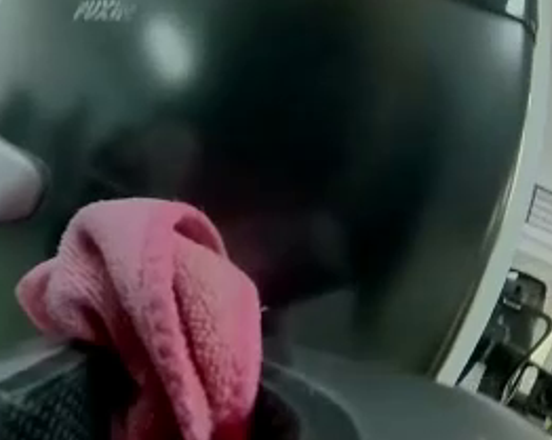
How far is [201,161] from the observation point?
0.400ft

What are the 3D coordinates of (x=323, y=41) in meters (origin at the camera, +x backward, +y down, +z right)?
(-0.125, -0.072, 0.024)

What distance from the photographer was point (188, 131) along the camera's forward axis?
12.2 cm

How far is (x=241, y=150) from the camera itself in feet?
0.403

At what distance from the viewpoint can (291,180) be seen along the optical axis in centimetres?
12.3

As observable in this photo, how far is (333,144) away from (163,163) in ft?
0.223

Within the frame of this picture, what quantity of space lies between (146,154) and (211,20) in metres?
0.068

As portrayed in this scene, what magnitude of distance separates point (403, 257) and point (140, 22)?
0.153 m

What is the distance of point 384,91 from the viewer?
5.00 inches

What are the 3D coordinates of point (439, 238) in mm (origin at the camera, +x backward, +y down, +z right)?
(-127, 8, 62)

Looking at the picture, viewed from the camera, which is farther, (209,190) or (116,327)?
(209,190)

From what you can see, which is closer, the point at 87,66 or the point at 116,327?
the point at 116,327

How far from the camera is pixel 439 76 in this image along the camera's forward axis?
5.03 inches

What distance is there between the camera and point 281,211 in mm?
123

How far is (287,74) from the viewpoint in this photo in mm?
124

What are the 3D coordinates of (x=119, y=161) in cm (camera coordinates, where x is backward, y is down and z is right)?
(-12.8, -2.6, -6.8)

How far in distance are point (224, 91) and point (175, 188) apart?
4.5 centimetres

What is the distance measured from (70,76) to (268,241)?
13.3 centimetres

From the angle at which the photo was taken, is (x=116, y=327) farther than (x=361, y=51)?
No

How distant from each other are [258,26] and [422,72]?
7.1 cm

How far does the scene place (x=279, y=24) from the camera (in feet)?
0.407
